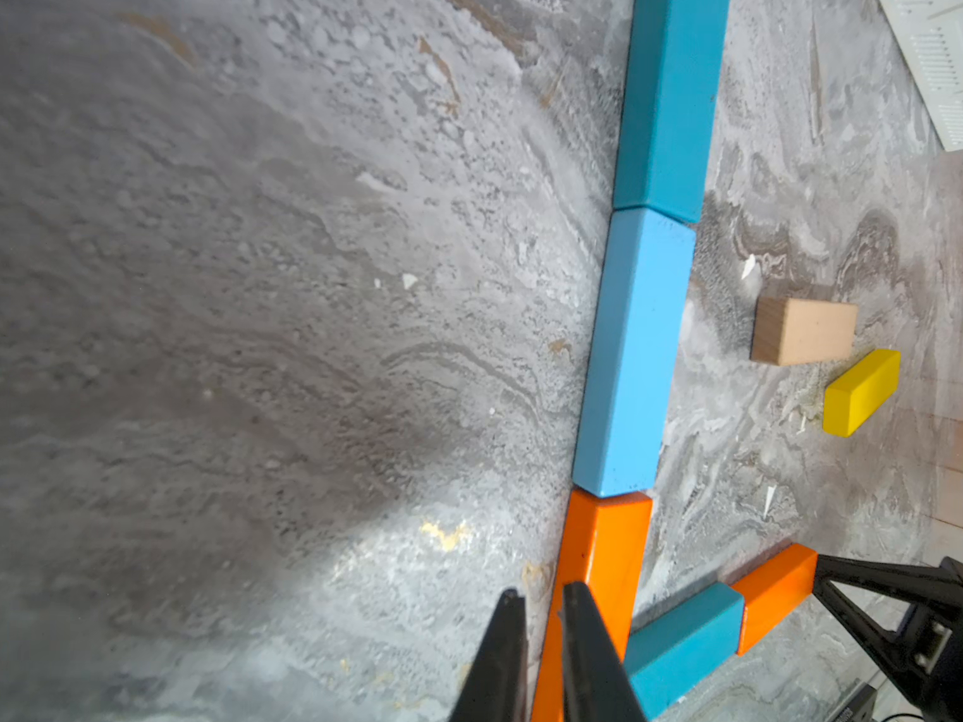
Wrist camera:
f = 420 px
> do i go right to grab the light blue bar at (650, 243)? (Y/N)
Y
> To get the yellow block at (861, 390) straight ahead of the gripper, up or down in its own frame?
down
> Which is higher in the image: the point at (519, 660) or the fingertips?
the fingertips
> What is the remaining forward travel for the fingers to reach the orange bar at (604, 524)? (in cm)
approx. 3.9 cm
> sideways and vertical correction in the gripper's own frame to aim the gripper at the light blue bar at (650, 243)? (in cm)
3.3 cm right and 5.9 cm up
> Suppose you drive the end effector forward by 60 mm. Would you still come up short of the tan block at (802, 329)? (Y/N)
Y
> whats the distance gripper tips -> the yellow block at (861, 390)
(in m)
approx. 0.268 m
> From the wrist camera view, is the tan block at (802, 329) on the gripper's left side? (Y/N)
N
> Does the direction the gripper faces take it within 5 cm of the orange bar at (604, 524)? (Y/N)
Y
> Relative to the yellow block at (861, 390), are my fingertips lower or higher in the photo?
lower
